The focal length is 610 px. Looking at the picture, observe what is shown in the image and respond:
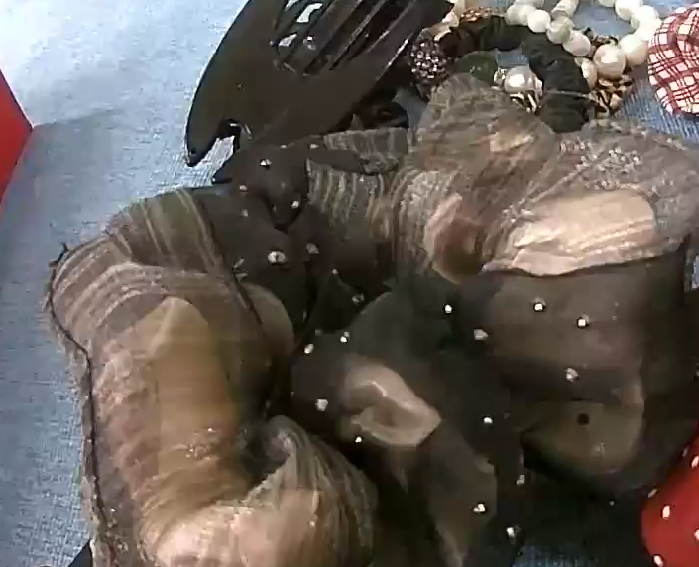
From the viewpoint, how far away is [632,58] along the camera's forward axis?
147 mm

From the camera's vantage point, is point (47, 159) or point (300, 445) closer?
point (300, 445)

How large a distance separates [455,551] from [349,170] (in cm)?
5.7

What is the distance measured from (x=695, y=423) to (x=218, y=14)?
0.705ft

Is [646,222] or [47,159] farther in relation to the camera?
[47,159]

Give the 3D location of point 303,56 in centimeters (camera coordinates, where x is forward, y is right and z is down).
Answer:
(13.1, -1.2, -5.1)

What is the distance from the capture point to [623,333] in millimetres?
67

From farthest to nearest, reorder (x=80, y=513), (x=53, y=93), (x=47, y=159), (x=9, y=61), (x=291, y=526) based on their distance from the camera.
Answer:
(x=9, y=61) > (x=53, y=93) > (x=47, y=159) > (x=80, y=513) > (x=291, y=526)

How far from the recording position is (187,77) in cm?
19.5

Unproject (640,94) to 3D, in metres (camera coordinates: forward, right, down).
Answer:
(0.145, 0.077, -0.052)

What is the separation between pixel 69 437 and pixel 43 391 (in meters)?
0.017

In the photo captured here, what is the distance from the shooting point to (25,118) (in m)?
0.199

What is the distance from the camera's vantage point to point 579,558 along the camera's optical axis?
9.5cm

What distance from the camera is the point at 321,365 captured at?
0.245 ft

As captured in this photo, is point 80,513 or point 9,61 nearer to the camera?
point 80,513

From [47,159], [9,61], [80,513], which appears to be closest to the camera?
[80,513]

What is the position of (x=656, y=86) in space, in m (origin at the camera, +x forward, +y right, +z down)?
(0.140, 0.079, -0.053)

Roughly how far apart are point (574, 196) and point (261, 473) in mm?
50

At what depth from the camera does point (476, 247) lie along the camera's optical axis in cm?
7.6

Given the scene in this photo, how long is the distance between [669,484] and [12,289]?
0.169 m

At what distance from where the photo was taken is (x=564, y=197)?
0.239ft

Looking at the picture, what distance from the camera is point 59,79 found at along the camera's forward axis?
0.712 ft

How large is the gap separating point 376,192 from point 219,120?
0.062m
